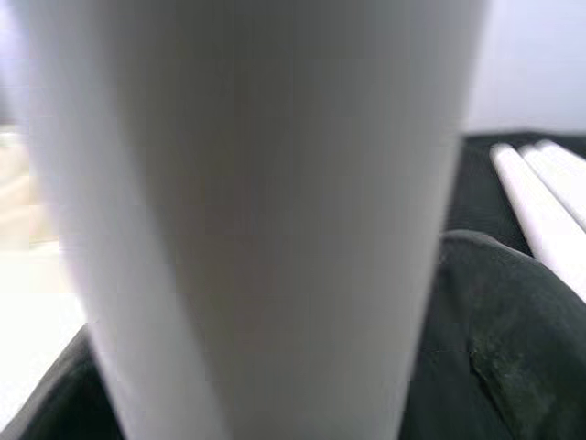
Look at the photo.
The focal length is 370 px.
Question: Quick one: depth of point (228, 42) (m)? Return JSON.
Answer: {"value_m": 0.086}

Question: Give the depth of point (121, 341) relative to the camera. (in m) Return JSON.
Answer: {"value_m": 0.072}

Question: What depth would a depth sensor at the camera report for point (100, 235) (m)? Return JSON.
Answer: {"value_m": 0.082}

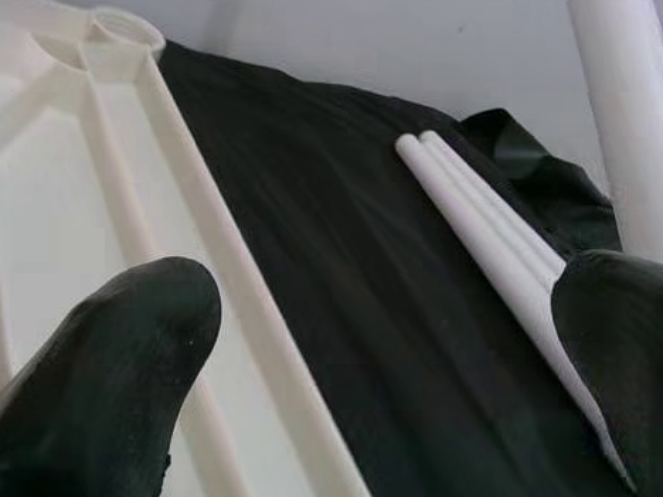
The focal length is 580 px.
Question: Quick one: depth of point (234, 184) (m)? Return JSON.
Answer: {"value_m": 0.412}

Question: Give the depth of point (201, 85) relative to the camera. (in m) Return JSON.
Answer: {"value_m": 0.509}

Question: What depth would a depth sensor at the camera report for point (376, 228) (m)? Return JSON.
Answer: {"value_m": 0.470}

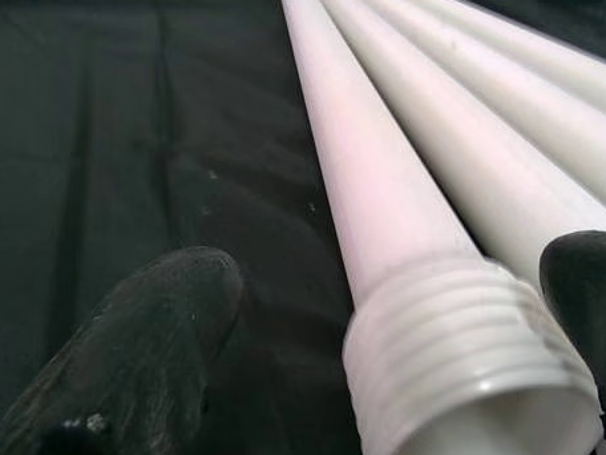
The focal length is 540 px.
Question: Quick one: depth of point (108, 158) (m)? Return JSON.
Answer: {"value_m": 0.228}

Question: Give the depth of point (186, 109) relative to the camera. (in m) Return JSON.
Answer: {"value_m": 0.268}

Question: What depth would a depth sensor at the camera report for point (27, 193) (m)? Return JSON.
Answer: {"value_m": 0.208}

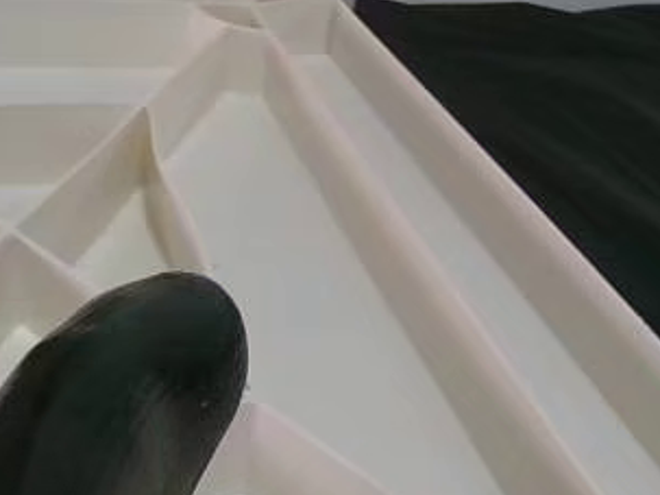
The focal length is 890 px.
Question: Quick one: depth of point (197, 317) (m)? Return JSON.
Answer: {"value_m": 0.094}

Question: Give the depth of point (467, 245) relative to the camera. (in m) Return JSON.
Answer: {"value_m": 0.331}

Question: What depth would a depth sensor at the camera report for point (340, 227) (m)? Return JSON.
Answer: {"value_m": 0.320}

